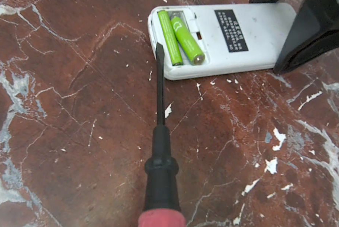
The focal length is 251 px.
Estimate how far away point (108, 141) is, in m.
0.163
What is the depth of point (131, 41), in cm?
19.4
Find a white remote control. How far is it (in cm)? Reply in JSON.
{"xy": [231, 37], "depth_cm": 19.1}
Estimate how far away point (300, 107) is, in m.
0.204
